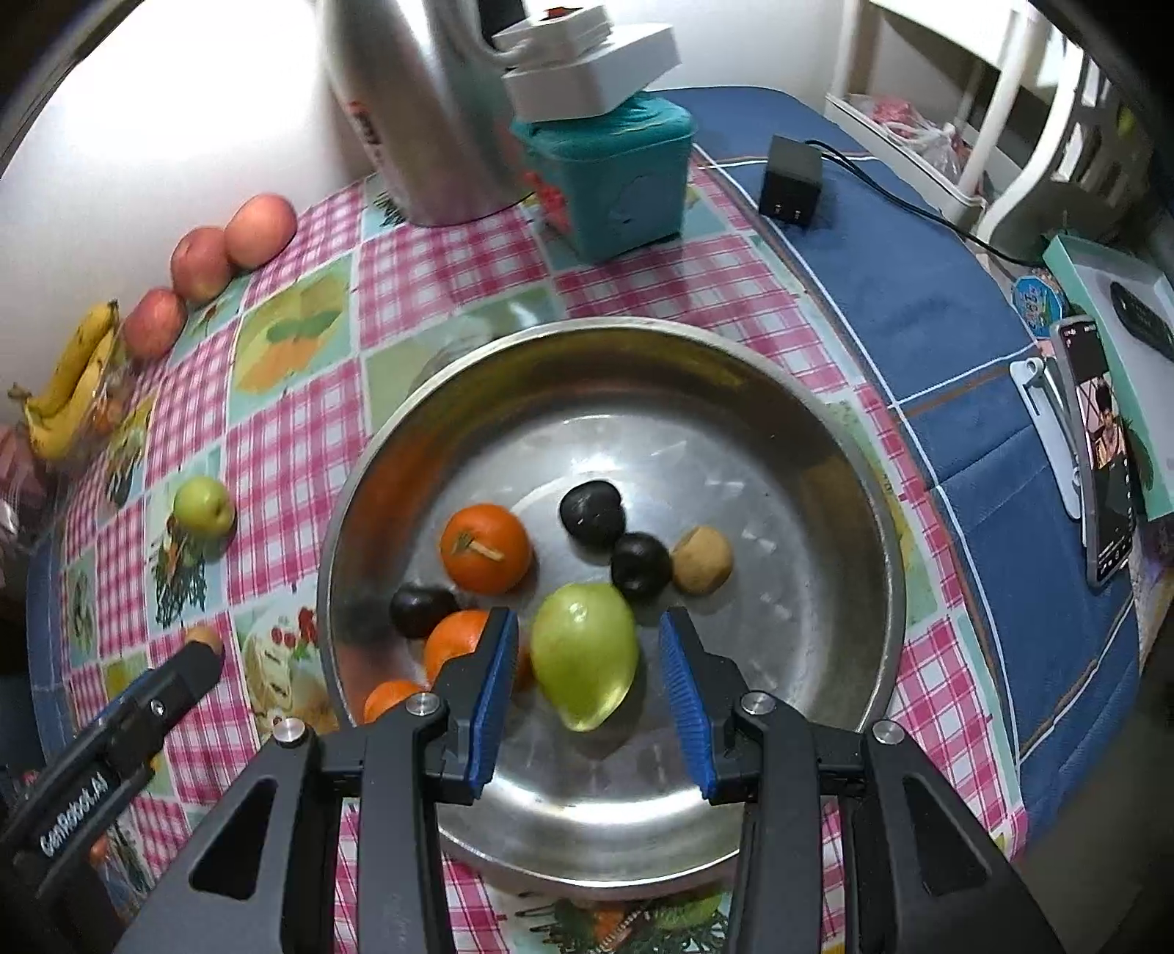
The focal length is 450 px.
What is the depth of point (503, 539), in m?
0.162
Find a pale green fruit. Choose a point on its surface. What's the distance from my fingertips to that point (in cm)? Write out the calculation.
Where the fingertips would meet: pixel (588, 628), depth ~ 12.9 cm
Pale green fruit: pixel (585, 650), depth ~ 14.1 cm
Forward = object depth - fingertip depth = 14.1 - 12.9 = 1.2 cm
Right of the fingertips ~ -0.1 cm
Down from the fingertips ~ 1.1 cm
Straight-line distance = sqrt(forward**2 + right**2 + down**2) = sqrt(1.2**2 + (-0.1)**2 + 1.1**2) = 1.6 cm
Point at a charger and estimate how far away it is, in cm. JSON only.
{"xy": [792, 183], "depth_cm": 19.9}
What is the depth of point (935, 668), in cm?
14.9
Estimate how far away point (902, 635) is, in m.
0.129
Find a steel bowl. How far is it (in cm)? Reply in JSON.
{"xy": [703, 432], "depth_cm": 19.0}
